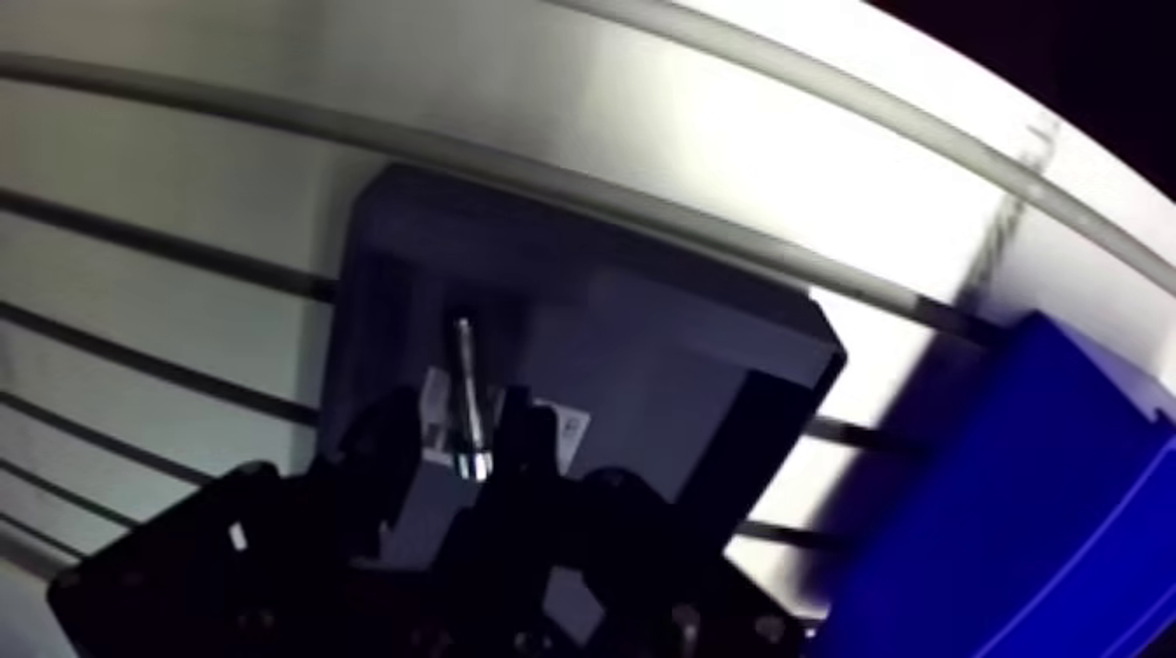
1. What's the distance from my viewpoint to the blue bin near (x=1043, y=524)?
I'd say 15.2 cm.
